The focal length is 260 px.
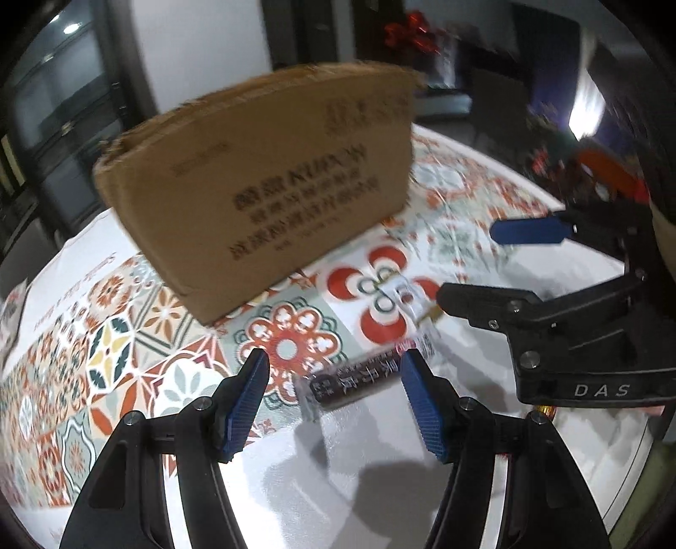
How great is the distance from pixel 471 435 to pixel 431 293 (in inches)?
5.97

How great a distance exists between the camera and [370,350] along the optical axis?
17.8 centimetres

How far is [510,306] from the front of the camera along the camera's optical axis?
83mm

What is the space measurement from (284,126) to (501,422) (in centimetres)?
17.4

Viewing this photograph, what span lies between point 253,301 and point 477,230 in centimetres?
23.4

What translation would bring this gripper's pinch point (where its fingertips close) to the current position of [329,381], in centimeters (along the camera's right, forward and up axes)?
(-0.3, 2.0, -2.2)

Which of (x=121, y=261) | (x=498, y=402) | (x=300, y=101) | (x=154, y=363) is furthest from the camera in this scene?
(x=121, y=261)

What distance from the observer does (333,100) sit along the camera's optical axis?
0.132 meters

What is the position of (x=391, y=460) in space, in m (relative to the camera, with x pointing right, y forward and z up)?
(0.035, 0.132, -0.107)

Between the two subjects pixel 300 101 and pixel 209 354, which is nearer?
pixel 300 101

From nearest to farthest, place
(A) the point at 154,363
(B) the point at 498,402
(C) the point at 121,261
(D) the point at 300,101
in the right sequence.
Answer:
1. (D) the point at 300,101
2. (B) the point at 498,402
3. (A) the point at 154,363
4. (C) the point at 121,261

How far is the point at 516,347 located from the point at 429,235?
0.189 m

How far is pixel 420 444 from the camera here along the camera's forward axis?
13.6 centimetres

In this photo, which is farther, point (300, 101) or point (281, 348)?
point (281, 348)

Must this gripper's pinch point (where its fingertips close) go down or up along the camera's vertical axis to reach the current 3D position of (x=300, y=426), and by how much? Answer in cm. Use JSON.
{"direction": "down", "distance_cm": 5.5}

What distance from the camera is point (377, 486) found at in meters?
0.122

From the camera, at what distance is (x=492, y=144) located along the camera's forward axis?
5.171ft

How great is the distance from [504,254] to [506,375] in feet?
0.416

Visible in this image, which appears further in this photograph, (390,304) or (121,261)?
(121,261)

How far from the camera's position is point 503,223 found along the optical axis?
0.141 metres

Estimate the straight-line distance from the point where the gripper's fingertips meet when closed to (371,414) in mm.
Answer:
57

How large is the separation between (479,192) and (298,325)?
0.279 metres

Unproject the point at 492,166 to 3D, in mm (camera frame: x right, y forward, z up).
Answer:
(254, 329, 195)

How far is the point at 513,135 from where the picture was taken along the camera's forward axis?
3.238ft

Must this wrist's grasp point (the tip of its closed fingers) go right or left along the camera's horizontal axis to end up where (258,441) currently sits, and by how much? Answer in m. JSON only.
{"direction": "left", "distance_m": 0.050}

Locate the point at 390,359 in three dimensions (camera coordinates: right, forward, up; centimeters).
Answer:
(3.4, 15.5, -4.5)

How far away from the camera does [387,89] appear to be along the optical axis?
0.145 meters
